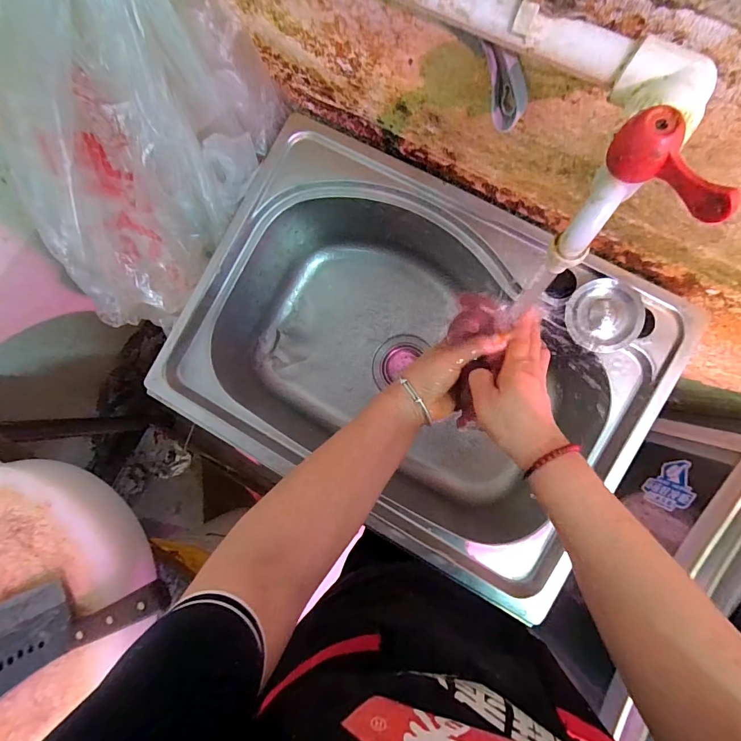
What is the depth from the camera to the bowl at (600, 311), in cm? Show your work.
Edge pixels: (564, 315), (645, 315)
Actual size parallel to the image plane ≈ 9.4 cm
Size in the image = 645 - 564 = 81 px
Focal length ≈ 380 px
Distance from the camera = focal length × actual size / size in the image = 380 × 9.4 / 81 = 44.1 cm
